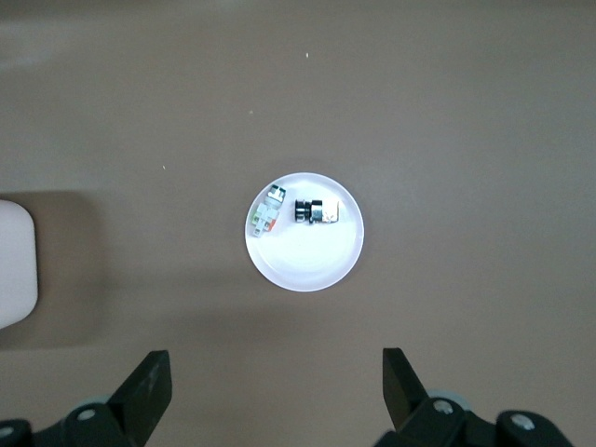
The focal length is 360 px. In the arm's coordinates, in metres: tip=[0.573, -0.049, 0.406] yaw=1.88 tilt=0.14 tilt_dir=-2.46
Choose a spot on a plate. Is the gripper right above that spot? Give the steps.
Plate: at (304, 256)
Going straight down, the gripper lands at: (304, 265)
Offset right in the picture ≈ 0.001 m
Offset up in the picture ≈ 0.013 m
Picture right, in the arm's axes = (cos(yaw), sin(yaw)) = (cos(1.88), sin(1.88)) = (-0.304, 0.953)
Picture up, in the arm's axes = (-sin(yaw), cos(yaw)) = (-0.953, -0.304)
Move = offset right * picture right + offset up * picture up = 0.001 * (-0.304, 0.953) + 0.013 * (-0.953, -0.304) = (-0.013, -0.003) m
New position = tip + move = (0.573, -0.049) + (-0.013, -0.003) = (0.560, -0.052) m
Length of the move = sqrt((-0.013)^2 + (-0.003)^2) = 0.013 m
Lined up (within 0.02 m)? 0.013 < 0.02, so yes
